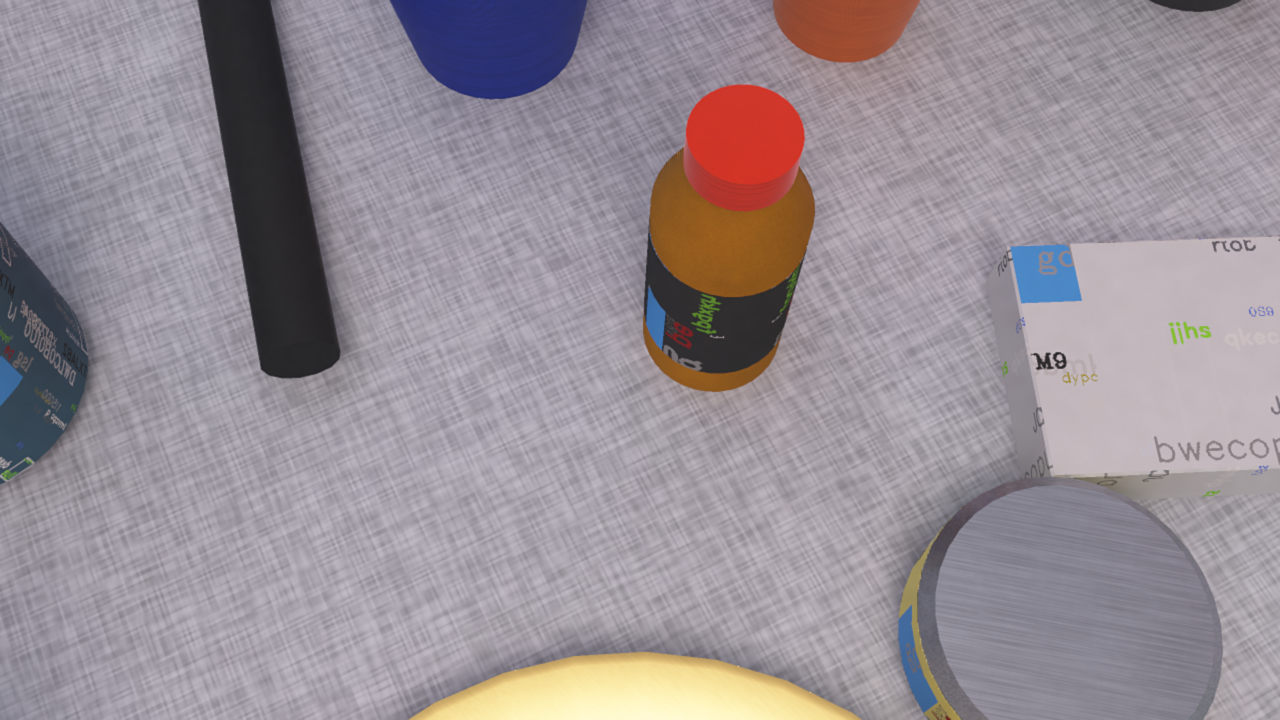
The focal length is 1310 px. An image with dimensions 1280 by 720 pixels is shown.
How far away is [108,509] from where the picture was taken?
404 millimetres

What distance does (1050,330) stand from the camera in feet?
1.338

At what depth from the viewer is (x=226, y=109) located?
43.8 centimetres

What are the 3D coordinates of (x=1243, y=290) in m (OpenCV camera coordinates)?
(0.191, -0.022, 0.415)

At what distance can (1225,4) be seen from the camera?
492mm

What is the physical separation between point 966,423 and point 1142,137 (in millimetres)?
133

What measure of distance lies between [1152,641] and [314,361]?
0.261 m

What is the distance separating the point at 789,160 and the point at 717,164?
18mm

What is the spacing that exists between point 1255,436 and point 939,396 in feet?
0.309

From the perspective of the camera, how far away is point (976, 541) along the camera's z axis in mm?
371

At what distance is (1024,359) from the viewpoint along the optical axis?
0.408 m

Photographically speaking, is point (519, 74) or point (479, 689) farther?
point (519, 74)

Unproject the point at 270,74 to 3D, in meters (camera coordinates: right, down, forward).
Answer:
(-0.125, -0.097, 0.445)

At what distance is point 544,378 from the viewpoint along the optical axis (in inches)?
16.76

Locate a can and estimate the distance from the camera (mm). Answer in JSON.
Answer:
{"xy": [1059, 611], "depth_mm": 363}

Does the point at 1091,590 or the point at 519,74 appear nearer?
the point at 1091,590

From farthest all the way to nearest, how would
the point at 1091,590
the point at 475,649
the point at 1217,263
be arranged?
the point at 1217,263 → the point at 475,649 → the point at 1091,590

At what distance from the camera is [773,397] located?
0.425m
